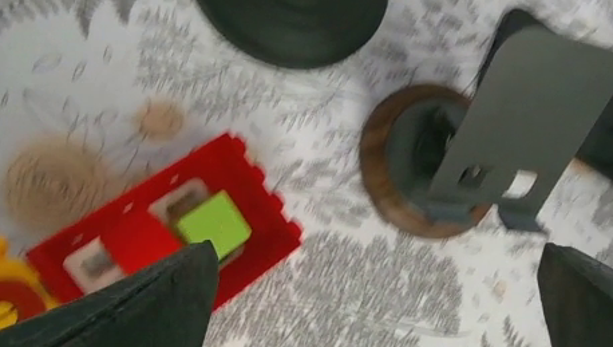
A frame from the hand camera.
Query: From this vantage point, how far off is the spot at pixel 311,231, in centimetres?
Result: About 31.3 cm.
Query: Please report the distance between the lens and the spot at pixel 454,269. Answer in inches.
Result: Depth: 13.3 in.
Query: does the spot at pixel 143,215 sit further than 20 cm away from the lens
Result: Yes
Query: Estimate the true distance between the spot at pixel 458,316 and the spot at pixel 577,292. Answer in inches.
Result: Approximately 9.1 in.
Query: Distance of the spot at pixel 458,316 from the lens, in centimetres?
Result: I'd estimate 33.5 cm.
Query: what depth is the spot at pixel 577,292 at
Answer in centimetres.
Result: 11.4 cm or so.
